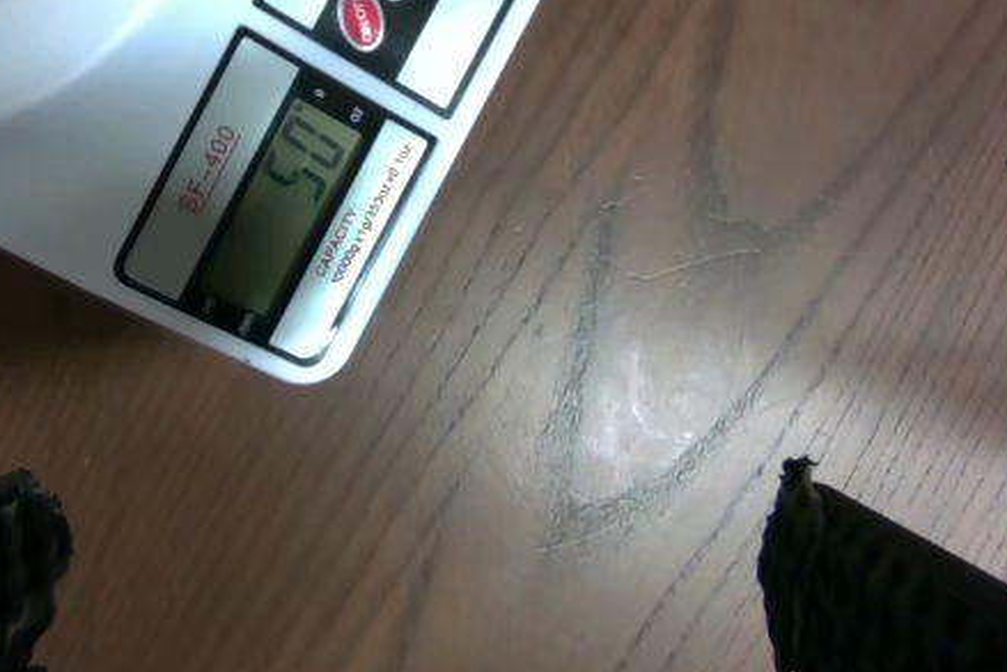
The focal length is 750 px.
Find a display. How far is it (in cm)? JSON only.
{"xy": [310, 157], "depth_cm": 18.5}
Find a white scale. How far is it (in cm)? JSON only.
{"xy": [214, 182], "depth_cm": 18.0}
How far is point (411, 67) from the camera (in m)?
0.19
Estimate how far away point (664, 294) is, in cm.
22.0
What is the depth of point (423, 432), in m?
0.21
